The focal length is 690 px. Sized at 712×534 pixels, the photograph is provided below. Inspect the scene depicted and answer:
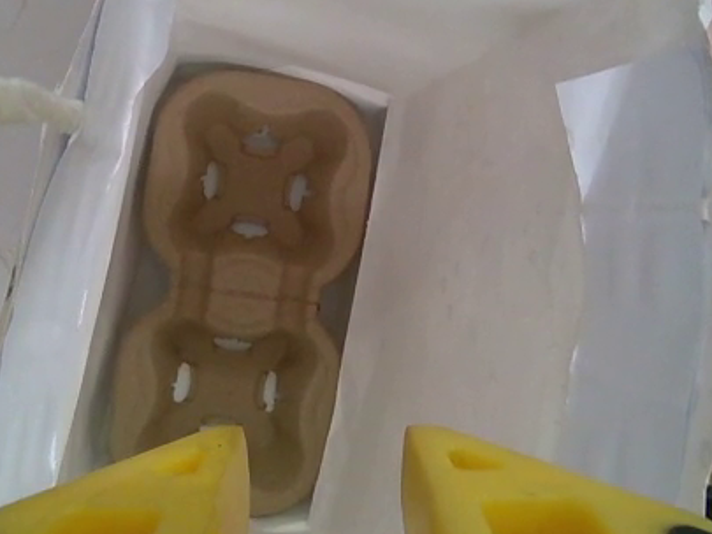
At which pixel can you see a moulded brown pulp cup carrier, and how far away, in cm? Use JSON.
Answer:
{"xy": [252, 267], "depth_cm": 33.3}

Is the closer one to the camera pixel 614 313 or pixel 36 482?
pixel 36 482

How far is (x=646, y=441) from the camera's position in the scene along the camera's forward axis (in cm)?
15.9

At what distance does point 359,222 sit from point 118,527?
0.272 m

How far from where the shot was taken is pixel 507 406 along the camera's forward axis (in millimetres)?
212

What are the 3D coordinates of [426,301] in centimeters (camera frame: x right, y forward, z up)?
(2.7, 27.3, -1.3)

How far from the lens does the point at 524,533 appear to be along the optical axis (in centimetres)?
7.6

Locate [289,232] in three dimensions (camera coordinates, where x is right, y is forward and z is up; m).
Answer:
(-0.037, 0.375, 0.019)

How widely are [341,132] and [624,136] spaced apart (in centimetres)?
19.0

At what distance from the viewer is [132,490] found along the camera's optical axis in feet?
0.243

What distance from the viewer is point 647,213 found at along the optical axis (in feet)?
0.533

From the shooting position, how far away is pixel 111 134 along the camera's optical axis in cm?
13.0

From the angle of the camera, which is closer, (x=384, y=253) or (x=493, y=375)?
(x=493, y=375)

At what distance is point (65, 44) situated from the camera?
0.353 meters

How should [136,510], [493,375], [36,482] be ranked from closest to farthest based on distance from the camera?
1. [136,510]
2. [36,482]
3. [493,375]

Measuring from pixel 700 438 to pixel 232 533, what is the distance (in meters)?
0.105

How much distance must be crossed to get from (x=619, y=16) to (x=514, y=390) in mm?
108

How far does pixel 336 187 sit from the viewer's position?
341 millimetres
